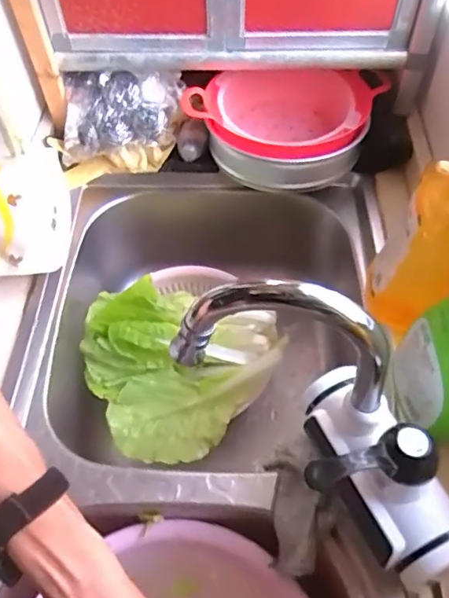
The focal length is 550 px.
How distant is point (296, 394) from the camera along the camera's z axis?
2.476ft

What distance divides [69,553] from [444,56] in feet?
1.984

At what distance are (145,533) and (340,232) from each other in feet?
1.395

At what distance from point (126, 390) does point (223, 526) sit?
200mm

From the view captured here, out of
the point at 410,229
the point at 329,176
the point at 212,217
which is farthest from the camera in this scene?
the point at 212,217

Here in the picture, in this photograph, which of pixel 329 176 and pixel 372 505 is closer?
pixel 372 505

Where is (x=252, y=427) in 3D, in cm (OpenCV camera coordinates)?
(3.4, 16.2, 72.0)

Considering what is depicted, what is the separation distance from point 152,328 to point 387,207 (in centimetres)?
35.5

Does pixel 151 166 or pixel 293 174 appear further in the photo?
pixel 151 166

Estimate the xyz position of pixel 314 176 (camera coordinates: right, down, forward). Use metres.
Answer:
(0.112, -0.153, 0.673)

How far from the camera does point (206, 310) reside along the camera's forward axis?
0.382 metres

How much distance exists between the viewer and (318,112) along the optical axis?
0.743 metres

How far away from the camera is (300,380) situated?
0.783m

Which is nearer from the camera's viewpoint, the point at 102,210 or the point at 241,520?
the point at 241,520

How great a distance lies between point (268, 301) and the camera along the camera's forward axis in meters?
0.354

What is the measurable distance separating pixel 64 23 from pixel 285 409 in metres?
0.568

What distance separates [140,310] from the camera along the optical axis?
69.0 cm

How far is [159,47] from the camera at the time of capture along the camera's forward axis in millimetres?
659

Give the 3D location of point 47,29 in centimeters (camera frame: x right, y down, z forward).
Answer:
(-21.9, -33.3, 64.5)

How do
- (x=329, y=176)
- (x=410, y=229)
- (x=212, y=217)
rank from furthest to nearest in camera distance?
(x=212, y=217) > (x=329, y=176) > (x=410, y=229)

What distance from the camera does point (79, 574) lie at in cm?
39.1

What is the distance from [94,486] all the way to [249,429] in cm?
24.1

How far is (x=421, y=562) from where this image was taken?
0.407 m
